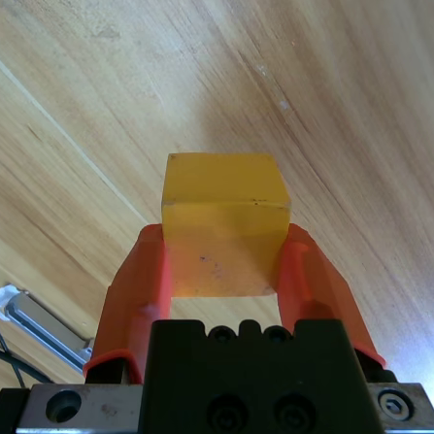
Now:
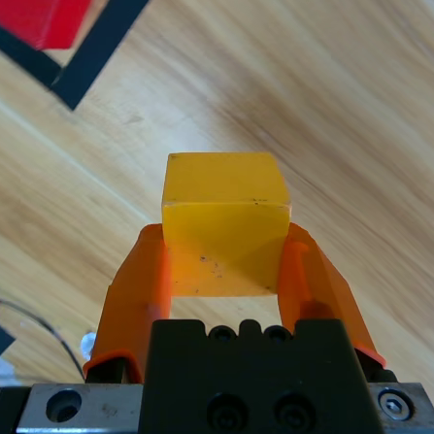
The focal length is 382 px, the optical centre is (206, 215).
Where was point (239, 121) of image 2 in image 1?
[257, 77]
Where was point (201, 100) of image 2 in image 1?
[212, 31]
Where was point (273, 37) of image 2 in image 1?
out of view
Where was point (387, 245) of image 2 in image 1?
[386, 270]
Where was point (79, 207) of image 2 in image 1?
[9, 136]
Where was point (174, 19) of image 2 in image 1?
out of view
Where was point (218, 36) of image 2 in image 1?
out of view
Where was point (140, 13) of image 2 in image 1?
out of view
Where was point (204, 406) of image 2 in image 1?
on the gripper
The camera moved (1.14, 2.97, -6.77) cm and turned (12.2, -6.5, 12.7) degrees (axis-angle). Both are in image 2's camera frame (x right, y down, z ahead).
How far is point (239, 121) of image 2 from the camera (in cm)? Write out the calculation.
In image 1: (257, 77)
Lens distortion: small
With the camera's turn undone = (257, 77) rotated by (-12.2, 6.5, -12.7) degrees = (276, 149)
Shift in x = 276 − 239 = 37 px
Pixels from centre = 276 − 206 = 70 px
Depth = (focal length × move right − pixels from centre × move ahead) / shift = (382 × 1.14 − 70 × (-6.77)) / 37 = (435.48 − (-473.9)) / 37 = 909.38 / 37 = 24.6 cm
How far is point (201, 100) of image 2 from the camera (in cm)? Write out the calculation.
In image 1: (212, 31)
Lens distortion: small
With the camera's turn undone = (212, 31) rotated by (-12.2, 6.5, -12.7) degrees = (224, 121)
Shift in x = 224 − 201 = 23 px
Pixels from centre = 224 − 206 = 18 px
Depth = (focal length × move right − pixels from centre × move ahead) / shift = (382 × 1.14 − 18 × (-6.77)) / 23 = (435.48 − (-121.86)) / 23 = 557.34 / 23 = 24.2 cm
